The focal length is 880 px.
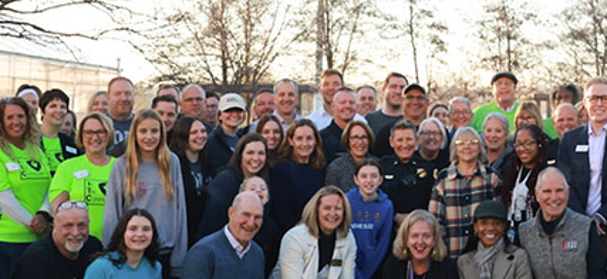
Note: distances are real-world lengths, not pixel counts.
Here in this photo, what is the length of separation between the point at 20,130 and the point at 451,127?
398 centimetres

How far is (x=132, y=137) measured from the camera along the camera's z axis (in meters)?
6.21

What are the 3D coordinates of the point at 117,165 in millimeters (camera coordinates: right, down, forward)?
(-1216, 174, 6211)

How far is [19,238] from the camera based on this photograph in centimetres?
628

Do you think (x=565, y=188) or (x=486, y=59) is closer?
(x=565, y=188)

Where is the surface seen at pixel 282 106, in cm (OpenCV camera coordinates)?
(-18, -31, 820)

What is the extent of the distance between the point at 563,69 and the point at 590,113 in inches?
724

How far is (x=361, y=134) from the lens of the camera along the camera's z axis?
6954 millimetres

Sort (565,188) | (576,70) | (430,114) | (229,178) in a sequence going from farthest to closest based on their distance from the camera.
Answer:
(576,70) → (430,114) → (229,178) → (565,188)

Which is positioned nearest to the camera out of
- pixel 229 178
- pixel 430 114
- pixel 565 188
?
pixel 565 188

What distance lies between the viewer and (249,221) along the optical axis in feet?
19.2

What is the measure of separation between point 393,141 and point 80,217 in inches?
97.1

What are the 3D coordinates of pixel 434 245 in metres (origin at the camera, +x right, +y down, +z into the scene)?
(0.88, 0.72, 5.90)

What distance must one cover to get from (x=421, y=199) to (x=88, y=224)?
243 centimetres

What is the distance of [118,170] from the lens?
6189 millimetres

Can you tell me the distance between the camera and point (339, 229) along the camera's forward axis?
6.23 m

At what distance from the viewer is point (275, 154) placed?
7081mm

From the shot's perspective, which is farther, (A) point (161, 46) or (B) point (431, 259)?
(A) point (161, 46)

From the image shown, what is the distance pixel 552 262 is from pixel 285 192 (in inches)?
86.4

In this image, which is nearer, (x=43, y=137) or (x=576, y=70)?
(x=43, y=137)

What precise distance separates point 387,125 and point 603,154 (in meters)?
2.41

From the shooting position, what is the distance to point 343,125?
7900mm

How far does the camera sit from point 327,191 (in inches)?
244
